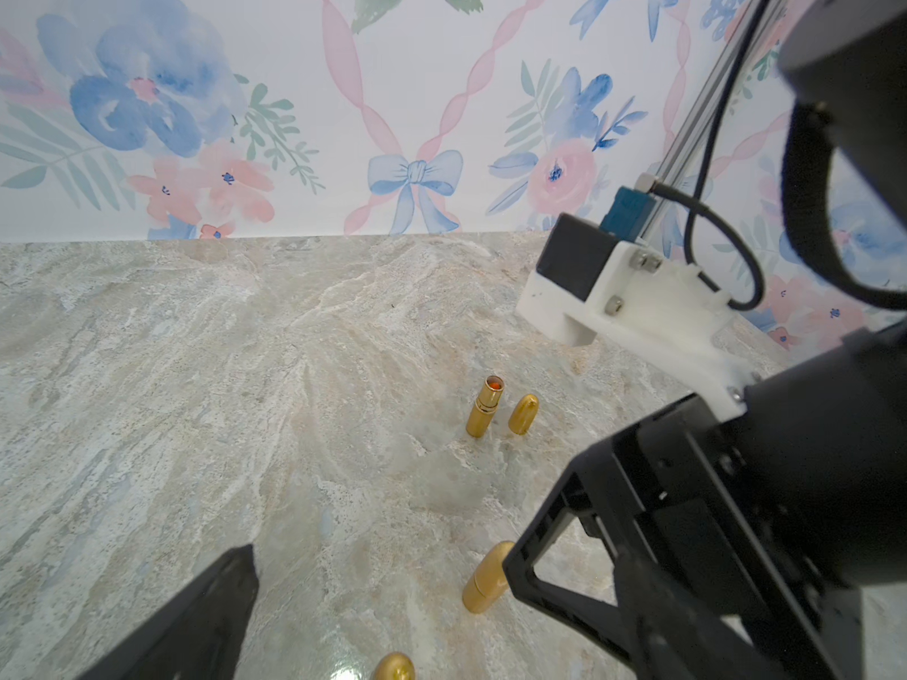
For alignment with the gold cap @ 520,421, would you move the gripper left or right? right
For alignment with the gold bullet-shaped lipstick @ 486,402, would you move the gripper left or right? right
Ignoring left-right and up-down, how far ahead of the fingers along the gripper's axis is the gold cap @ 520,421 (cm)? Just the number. 21.9
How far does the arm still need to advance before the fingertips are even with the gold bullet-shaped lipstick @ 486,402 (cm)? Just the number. 19.9
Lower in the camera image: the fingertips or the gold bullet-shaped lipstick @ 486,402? the fingertips
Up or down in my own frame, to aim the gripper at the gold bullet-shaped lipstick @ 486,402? down
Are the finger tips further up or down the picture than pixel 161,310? down
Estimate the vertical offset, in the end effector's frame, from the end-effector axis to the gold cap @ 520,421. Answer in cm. 12.8 down
